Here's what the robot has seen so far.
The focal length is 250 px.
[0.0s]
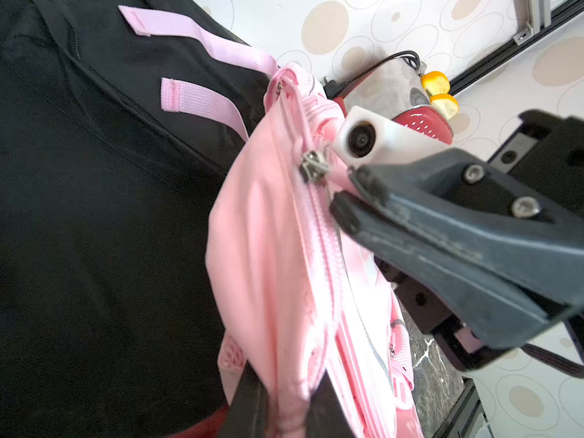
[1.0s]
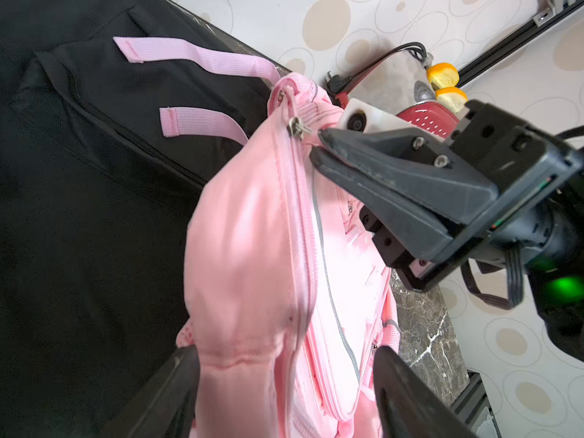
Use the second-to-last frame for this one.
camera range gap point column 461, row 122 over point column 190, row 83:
487 millimeters
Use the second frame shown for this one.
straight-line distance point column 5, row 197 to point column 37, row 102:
76 millimeters
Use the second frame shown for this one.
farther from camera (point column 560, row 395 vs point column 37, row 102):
point column 560, row 395
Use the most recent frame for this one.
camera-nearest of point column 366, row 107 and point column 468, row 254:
point column 468, row 254
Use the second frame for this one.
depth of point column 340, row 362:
146 millimeters
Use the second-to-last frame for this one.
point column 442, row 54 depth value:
656 millimeters
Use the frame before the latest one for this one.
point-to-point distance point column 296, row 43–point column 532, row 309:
617 millimeters
